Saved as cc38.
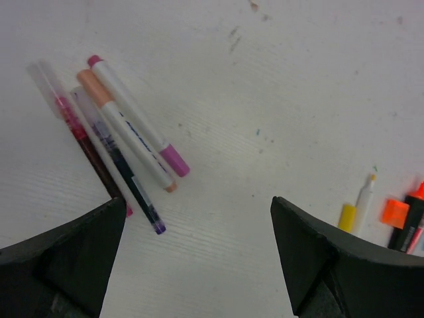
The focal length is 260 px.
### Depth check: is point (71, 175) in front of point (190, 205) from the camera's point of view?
yes

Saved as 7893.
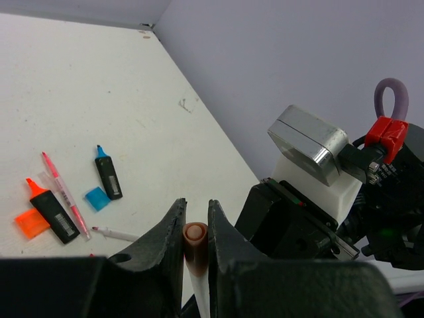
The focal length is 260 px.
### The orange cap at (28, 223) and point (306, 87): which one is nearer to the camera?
the orange cap at (28, 223)

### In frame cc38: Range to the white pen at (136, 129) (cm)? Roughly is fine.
22 cm

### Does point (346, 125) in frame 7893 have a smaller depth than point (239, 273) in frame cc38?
no

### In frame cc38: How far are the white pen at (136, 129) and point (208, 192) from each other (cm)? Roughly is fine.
9 cm

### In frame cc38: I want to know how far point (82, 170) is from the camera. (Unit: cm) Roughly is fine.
21 cm

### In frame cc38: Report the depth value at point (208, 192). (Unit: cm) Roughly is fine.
25 cm

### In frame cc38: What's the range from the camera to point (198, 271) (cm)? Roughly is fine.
25 cm

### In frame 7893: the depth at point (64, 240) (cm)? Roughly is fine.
33 cm

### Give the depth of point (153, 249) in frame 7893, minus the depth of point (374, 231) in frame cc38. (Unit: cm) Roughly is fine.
-24 cm

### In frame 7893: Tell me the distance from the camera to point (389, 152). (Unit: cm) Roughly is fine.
13 cm

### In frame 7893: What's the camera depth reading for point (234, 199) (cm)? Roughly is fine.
63 cm

